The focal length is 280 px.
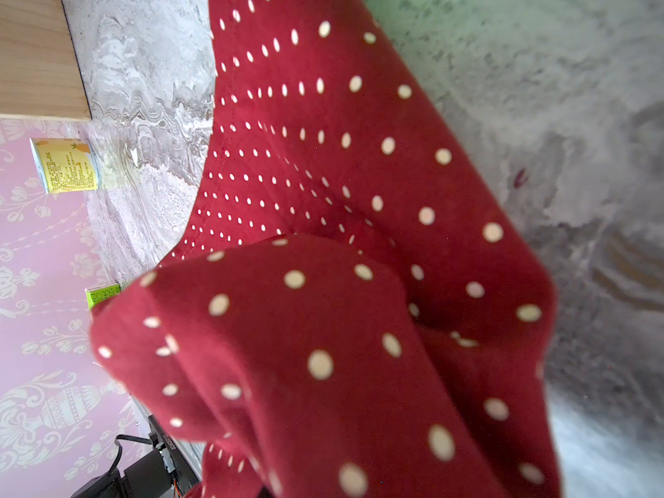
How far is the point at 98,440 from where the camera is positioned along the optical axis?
0.632 m

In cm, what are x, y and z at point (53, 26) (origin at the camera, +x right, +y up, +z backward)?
(-37.6, 27.9, -35.1)

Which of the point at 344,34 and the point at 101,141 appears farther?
the point at 101,141

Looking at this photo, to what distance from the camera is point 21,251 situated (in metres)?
0.512

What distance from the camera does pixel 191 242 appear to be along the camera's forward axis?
0.722 ft

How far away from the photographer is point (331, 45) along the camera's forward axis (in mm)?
90

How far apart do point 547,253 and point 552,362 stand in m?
0.031

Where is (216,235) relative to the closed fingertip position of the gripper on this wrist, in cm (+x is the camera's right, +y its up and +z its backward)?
(-7.8, 5.9, -9.7)

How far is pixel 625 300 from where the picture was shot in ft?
0.245

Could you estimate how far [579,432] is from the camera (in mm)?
87

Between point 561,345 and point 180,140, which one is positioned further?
point 180,140

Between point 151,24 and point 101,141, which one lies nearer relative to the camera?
point 151,24

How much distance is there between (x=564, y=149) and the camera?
0.075 metres

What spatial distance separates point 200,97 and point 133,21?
0.403ft

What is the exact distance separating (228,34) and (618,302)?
0.560 feet

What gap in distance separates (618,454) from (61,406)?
87.0cm

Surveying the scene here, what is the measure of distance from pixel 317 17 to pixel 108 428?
0.902 m

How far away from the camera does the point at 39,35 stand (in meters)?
0.341

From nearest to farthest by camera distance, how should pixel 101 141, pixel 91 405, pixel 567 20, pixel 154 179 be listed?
pixel 567 20 → pixel 154 179 → pixel 101 141 → pixel 91 405

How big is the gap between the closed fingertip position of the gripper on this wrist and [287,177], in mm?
89

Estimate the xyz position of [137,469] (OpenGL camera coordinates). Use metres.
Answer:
(-0.314, -0.330, -0.438)

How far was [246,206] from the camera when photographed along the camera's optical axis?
161 millimetres

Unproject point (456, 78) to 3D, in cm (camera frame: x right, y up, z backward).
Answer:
(3.8, 4.9, -8.7)

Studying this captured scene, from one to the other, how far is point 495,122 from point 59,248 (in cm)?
77.8

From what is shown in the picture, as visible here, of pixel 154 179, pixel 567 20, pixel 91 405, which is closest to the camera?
pixel 567 20

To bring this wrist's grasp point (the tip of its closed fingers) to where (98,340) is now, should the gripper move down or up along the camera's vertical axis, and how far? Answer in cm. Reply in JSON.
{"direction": "up", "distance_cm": 2.8}

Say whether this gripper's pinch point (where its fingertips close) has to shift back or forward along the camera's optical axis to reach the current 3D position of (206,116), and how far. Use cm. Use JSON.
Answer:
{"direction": "forward", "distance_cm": 8.3}
